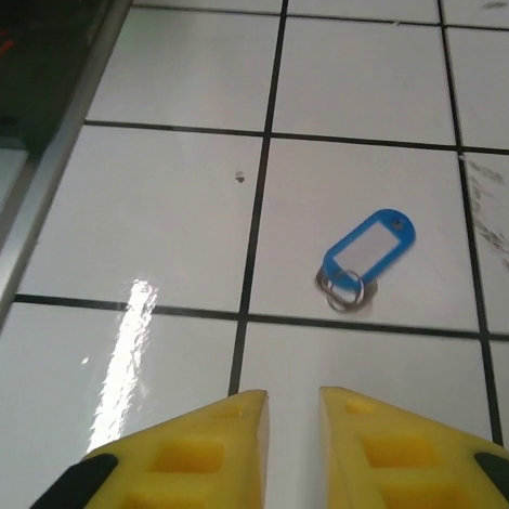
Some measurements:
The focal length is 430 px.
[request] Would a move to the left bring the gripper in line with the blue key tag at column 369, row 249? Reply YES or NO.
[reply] NO
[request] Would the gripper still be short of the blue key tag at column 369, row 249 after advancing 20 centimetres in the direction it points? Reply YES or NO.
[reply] NO
